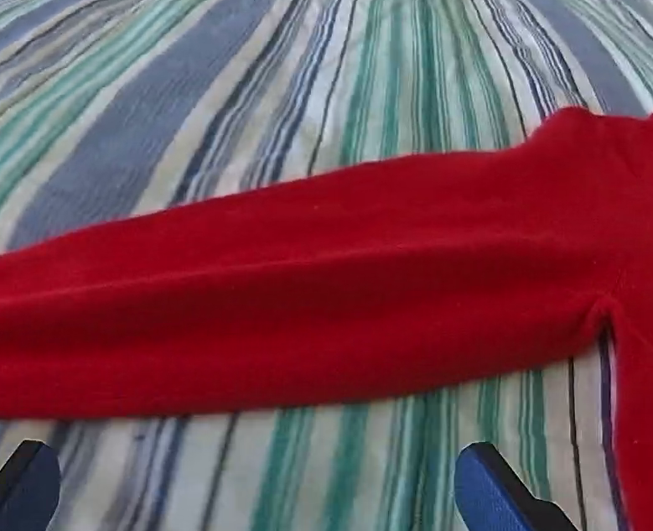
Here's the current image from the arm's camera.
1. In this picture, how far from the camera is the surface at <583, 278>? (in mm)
approx. 192 millimetres
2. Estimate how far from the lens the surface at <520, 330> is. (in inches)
approx. 6.9 inches
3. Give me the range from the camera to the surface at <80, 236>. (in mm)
approx. 195 millimetres
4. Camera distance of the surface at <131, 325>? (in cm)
approx. 15.8 centimetres
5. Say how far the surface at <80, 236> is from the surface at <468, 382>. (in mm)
approx. 160 millimetres
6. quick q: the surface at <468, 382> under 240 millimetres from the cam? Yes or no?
yes
